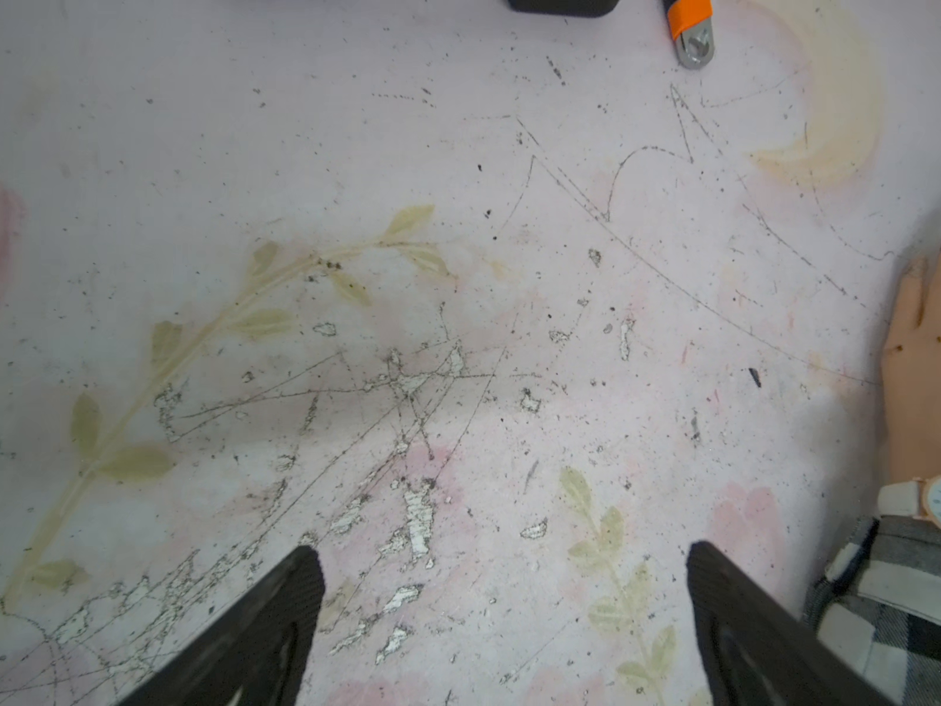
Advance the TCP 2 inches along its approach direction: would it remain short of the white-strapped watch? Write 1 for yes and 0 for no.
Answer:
1
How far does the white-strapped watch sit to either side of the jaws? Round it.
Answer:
Right 9 inches
